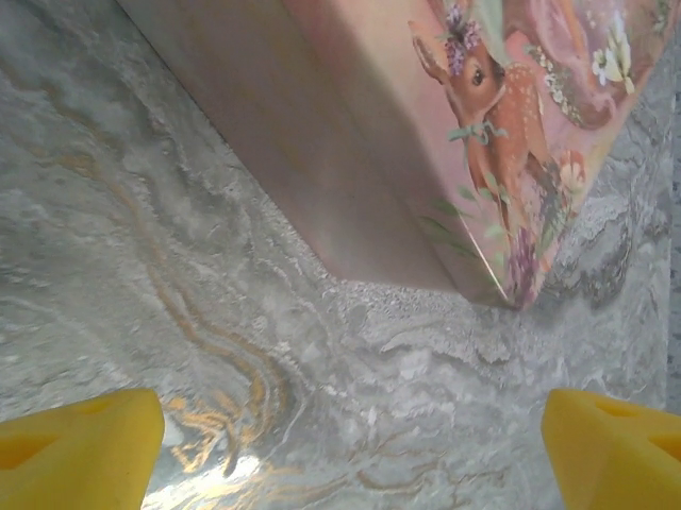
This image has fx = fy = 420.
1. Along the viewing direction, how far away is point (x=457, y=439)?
Maybe 253 mm.
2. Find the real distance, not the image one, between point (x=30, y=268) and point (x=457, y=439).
Around 236 mm, point to point.
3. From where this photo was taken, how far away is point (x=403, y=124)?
Approximately 95 mm.
